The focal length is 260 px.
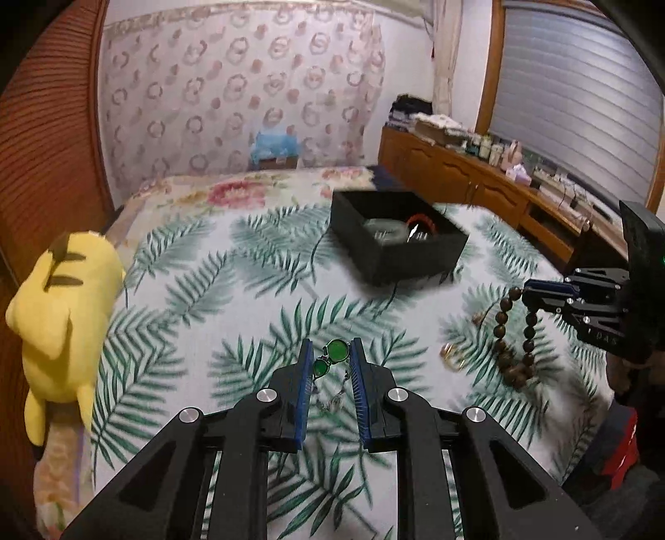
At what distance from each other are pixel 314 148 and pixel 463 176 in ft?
4.017

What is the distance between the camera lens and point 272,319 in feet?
0.735

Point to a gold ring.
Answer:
[451,355]

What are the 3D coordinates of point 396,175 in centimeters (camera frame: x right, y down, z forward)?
(56.3, -93.6, 203.7)

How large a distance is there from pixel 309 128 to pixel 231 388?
2.150 meters

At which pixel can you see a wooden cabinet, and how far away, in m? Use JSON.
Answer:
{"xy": [478, 179], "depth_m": 1.295}

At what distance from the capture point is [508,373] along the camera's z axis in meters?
0.189

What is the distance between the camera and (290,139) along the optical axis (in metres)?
1.820

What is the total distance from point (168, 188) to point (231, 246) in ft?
3.534

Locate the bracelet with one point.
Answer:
(503, 332)

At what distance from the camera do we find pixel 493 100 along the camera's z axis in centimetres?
131.5

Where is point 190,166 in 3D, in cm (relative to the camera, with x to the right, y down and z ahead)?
(-112.6, -93.0, 166.4)

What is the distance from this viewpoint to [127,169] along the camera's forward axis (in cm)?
140.6

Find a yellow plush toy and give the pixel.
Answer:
[62, 316]

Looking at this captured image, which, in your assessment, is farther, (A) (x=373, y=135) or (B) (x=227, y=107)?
(A) (x=373, y=135)

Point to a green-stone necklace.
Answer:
[336, 351]

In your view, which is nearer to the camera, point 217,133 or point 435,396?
point 435,396

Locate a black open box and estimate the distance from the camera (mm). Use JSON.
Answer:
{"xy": [395, 245], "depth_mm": 235}

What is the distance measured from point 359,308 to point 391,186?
123.1 centimetres

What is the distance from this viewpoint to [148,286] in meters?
0.232

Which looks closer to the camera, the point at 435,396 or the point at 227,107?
the point at 435,396

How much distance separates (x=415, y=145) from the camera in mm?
1725

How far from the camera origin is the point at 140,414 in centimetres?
13.5
